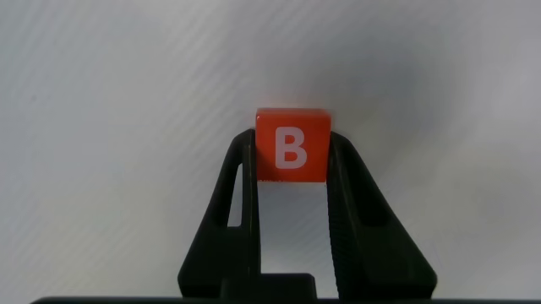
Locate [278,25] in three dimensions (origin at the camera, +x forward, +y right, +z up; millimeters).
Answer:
(110, 5, 51)

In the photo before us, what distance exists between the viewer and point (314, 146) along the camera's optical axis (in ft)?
0.37

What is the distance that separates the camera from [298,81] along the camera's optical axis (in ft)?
0.38

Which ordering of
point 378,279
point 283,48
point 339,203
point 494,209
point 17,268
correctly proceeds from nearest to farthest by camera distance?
point 378,279 < point 339,203 < point 283,48 < point 494,209 < point 17,268

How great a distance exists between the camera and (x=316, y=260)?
0.15m

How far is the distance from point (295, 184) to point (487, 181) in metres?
0.09

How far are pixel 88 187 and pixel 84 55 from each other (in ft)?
0.21

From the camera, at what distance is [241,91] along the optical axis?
0.12m

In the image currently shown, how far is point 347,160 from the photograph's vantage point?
0.10 metres

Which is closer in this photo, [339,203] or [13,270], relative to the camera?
[339,203]

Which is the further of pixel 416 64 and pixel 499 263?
pixel 499 263

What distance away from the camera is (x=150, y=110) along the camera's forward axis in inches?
4.84

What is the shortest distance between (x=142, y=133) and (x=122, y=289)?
0.332 ft

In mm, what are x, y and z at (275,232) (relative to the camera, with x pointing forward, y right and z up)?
(145, 5, -43)

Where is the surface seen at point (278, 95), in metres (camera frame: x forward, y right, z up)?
(0.119, 0.006, 0.025)

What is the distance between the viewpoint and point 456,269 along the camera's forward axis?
0.498 feet

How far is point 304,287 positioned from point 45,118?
13.6 centimetres

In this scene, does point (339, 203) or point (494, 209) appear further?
point (494, 209)

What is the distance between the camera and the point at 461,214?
0.14m

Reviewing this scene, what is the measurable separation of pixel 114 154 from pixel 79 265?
7.8 cm

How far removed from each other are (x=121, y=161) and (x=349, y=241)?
0.11 metres

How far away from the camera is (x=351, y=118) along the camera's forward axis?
0.12 meters

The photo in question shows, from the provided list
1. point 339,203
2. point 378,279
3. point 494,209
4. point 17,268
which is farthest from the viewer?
point 17,268
